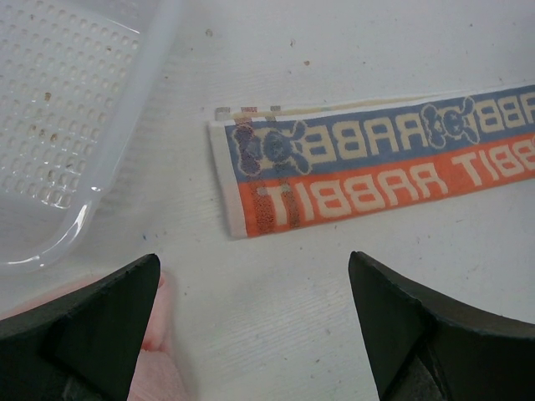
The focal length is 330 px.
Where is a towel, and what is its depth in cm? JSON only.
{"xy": [298, 167], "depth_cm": 33.0}
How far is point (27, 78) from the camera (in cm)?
28.0
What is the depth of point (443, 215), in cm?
36.9
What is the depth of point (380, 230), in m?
0.346
